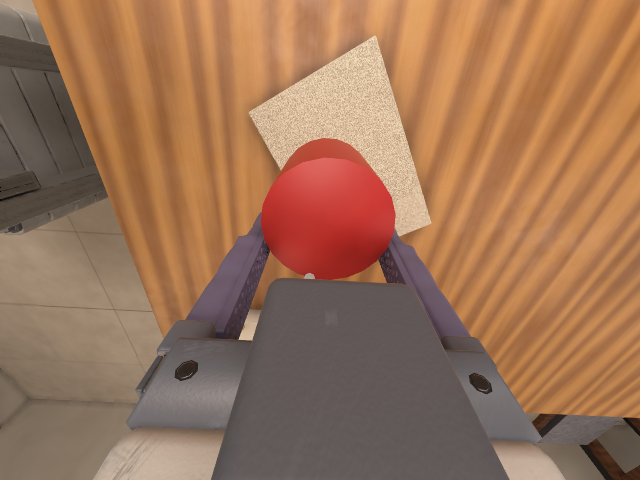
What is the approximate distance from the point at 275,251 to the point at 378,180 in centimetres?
6.5

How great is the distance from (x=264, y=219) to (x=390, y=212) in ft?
0.210

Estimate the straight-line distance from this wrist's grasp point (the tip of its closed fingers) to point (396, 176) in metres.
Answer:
0.277

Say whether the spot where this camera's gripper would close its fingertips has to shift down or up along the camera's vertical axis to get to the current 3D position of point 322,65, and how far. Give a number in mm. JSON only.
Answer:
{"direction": "up", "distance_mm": 237}

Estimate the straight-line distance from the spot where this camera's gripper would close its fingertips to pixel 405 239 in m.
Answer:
0.350

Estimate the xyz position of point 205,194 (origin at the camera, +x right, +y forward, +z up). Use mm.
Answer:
(-208, 435, 83)

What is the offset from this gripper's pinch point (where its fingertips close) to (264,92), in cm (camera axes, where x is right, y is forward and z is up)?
(-8.6, 18.8, 20.9)

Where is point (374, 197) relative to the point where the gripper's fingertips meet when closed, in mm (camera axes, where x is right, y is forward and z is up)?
(23, -53, 10)

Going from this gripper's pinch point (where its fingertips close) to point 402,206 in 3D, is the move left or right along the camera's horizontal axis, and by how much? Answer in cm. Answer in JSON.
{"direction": "right", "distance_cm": 14.2}

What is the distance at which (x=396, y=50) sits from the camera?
33.1cm

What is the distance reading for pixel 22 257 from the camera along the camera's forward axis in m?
1.421

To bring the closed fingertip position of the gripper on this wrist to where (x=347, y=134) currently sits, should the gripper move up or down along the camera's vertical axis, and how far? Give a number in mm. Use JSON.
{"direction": "up", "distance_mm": 151}

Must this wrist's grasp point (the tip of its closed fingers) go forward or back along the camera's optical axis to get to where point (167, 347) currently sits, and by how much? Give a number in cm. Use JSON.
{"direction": "back", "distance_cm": 10.2}

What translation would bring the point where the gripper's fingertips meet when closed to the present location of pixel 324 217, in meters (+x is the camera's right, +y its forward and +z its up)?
(-0.001, -0.051, 0.001)

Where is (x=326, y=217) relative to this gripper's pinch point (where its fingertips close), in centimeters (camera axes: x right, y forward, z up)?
(0.0, -5.1, 0.1)

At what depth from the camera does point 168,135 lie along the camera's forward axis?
0.387 m

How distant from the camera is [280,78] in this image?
34.8 centimetres

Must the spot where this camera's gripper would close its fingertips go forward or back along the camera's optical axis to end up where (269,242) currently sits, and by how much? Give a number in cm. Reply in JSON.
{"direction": "back", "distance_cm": 3.9}

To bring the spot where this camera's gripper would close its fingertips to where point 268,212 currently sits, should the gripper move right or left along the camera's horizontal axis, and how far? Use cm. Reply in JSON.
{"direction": "left", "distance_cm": 2.9}

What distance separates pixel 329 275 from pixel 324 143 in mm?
81
